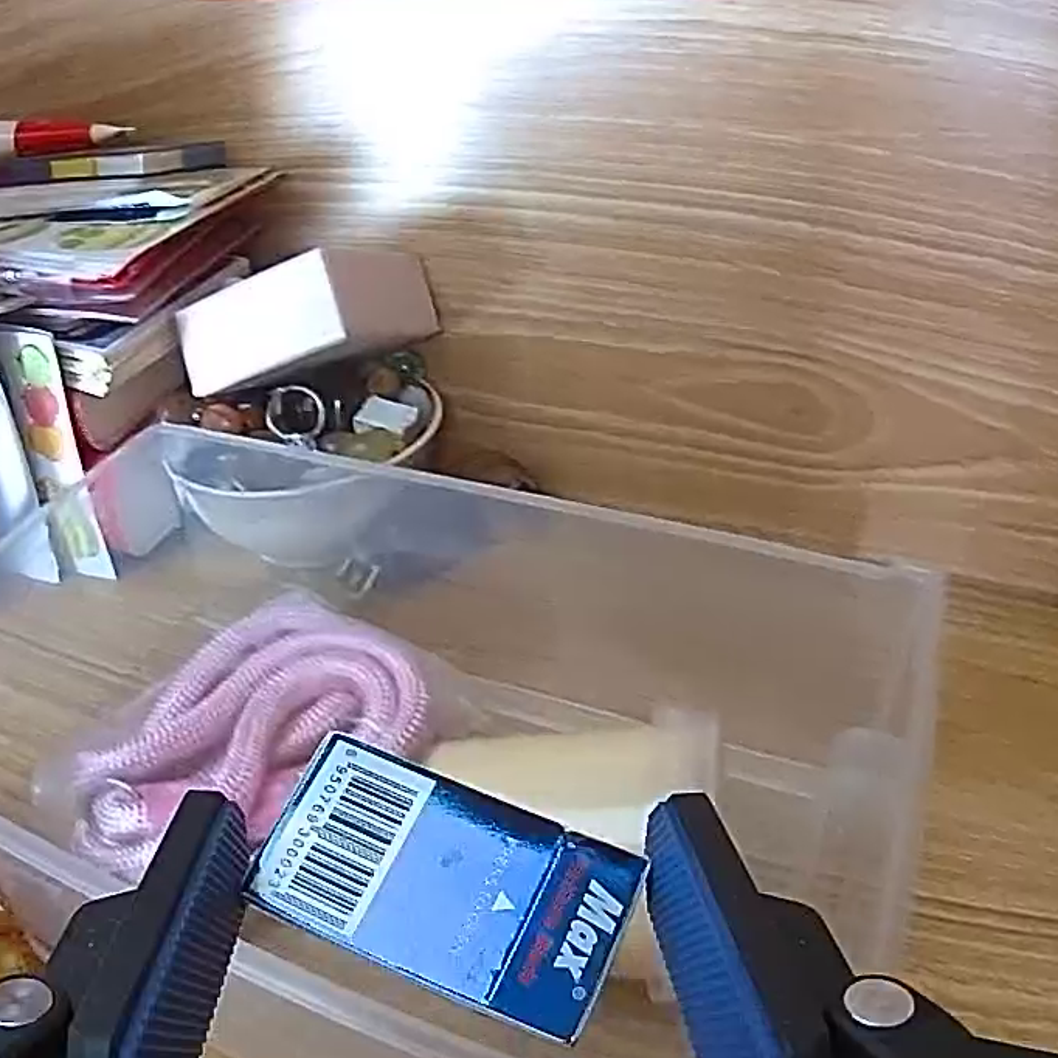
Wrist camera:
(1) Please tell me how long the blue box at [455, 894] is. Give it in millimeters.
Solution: 46 millimetres
